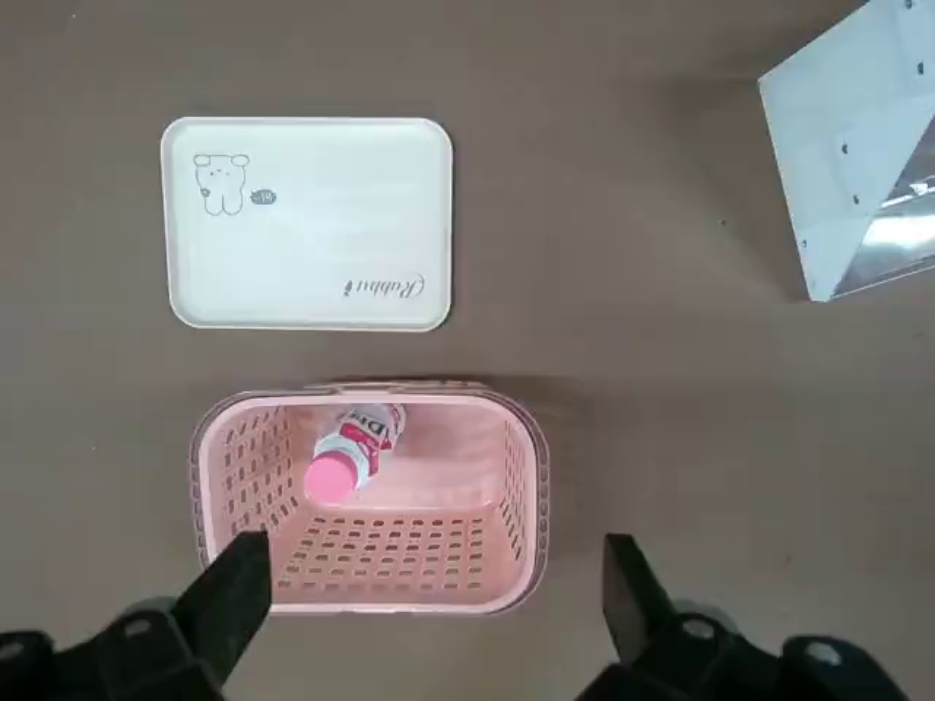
**Check whether the pink basket at pixel (446, 533) measures more than 37 cm from side to side.**
no

**How far does the pink basket at pixel (446, 533) extend at its longest?**
29.7 cm

**The bottle at pixel (348, 453) or the pink basket at pixel (446, 533): which one is farther away from the camera?**
the pink basket

